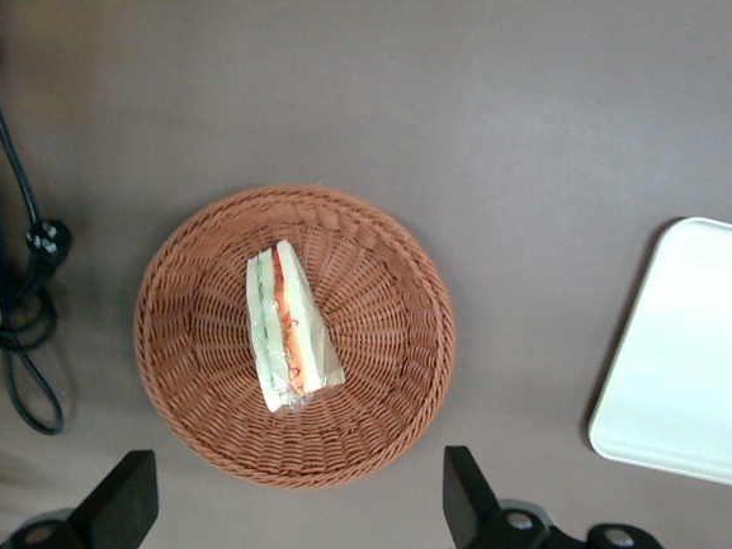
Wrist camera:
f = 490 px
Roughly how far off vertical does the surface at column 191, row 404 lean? 32°
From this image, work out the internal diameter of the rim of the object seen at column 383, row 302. 27.2 centimetres
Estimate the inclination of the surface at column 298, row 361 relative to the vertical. 49°
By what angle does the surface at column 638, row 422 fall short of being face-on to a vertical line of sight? 0°
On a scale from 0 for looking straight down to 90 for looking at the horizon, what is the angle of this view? 12°
